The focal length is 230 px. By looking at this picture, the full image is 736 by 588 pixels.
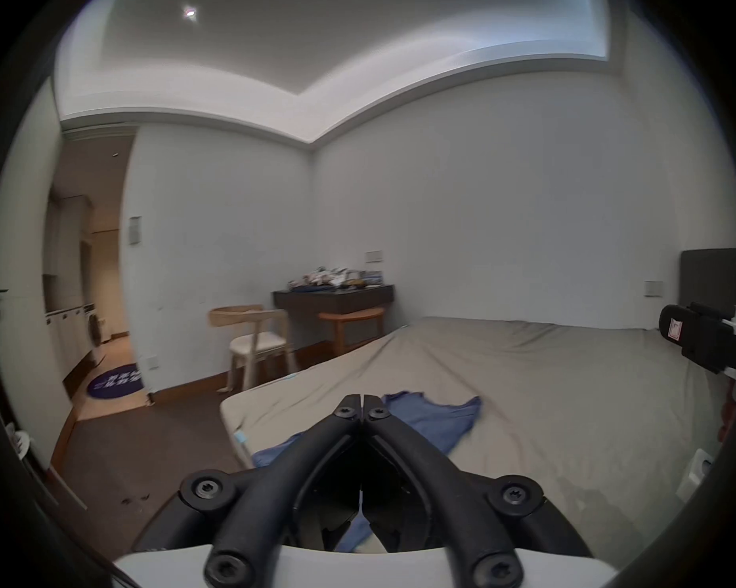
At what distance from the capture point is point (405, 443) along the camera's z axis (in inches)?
2.63

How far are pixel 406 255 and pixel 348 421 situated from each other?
68.43 inches

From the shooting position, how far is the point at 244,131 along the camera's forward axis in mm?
1632

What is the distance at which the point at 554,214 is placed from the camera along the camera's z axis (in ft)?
3.396

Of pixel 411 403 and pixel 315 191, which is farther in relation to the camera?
pixel 315 191

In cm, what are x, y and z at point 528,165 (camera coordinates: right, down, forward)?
(104.8, -83.8, 107.0)

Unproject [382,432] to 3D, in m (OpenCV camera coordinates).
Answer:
(0.006, 0.052, 0.074)

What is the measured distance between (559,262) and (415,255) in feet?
3.438

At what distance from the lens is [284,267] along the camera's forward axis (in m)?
2.106

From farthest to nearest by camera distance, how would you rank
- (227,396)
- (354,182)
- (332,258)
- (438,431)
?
(332,258) > (354,182) > (227,396) > (438,431)

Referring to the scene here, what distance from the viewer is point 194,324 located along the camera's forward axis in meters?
1.428

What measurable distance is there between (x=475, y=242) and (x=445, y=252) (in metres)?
0.233

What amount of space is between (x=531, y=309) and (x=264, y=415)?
152.6 cm

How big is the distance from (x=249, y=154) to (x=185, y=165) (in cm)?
66.1

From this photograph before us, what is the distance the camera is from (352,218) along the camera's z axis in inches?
80.65

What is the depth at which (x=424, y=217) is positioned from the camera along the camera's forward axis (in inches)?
63.33

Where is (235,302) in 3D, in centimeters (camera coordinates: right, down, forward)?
(-113.6, 6.9, 171.9)

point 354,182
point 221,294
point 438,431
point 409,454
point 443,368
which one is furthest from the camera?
point 354,182

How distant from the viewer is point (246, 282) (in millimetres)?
1806

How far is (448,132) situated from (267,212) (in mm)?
1744

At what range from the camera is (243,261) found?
1.782 m

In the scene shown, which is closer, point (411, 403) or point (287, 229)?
point (411, 403)

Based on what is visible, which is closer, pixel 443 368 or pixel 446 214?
pixel 443 368
